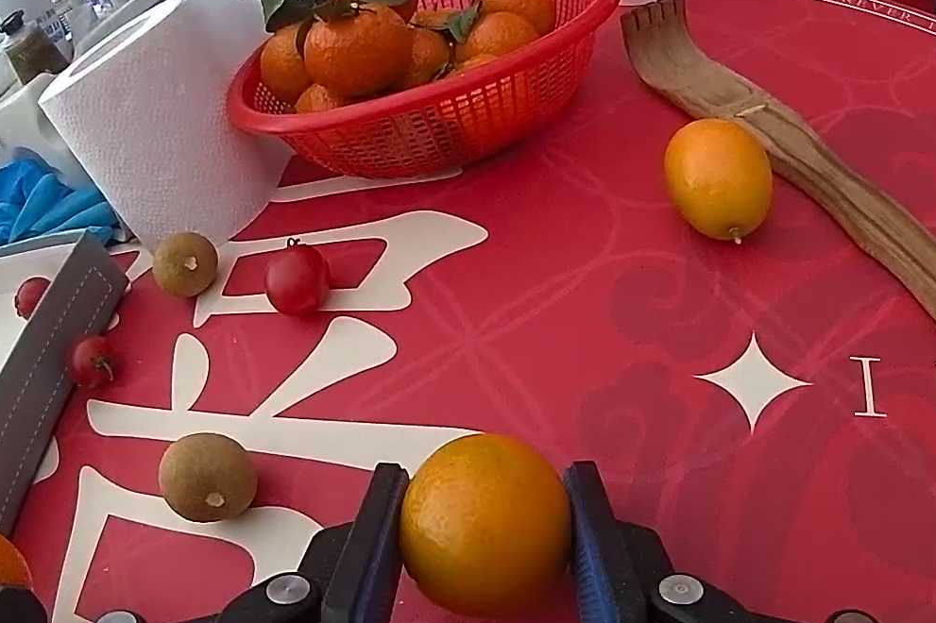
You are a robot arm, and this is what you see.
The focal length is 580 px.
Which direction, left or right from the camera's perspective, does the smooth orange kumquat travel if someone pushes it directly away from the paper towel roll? right
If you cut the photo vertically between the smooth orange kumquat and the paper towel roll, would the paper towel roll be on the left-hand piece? yes
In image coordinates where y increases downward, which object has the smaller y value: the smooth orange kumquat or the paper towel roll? the paper towel roll
